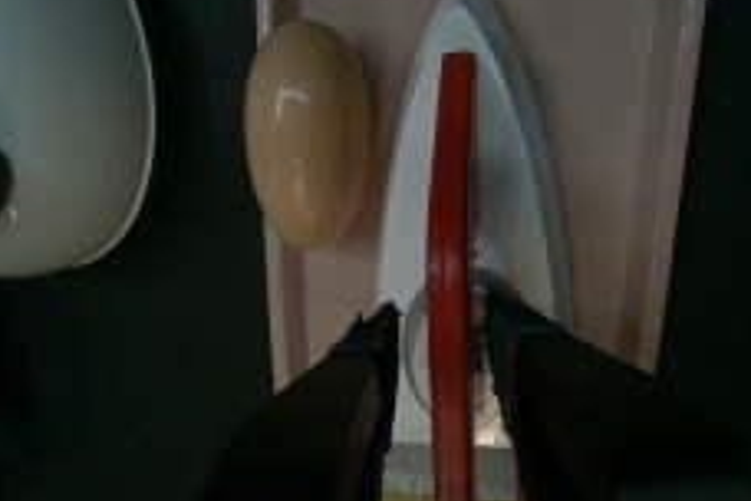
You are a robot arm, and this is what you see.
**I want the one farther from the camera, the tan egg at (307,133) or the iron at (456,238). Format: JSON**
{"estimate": "tan egg"}

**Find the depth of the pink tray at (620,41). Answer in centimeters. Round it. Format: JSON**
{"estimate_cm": 17}

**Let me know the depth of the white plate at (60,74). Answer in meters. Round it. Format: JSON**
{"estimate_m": 0.17}

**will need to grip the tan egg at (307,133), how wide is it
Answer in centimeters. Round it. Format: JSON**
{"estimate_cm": 4}

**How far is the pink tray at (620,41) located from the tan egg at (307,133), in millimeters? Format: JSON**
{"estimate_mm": 107}

